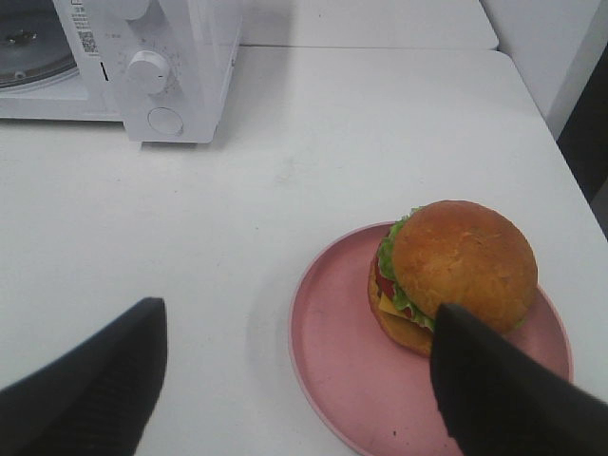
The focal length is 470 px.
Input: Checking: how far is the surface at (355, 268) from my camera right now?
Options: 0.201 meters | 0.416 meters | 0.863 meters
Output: 0.416 meters
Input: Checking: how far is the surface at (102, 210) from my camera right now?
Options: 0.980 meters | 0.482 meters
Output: 0.482 meters
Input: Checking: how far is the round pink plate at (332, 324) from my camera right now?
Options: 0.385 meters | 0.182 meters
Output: 0.385 meters
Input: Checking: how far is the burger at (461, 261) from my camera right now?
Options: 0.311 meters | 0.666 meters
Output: 0.311 meters
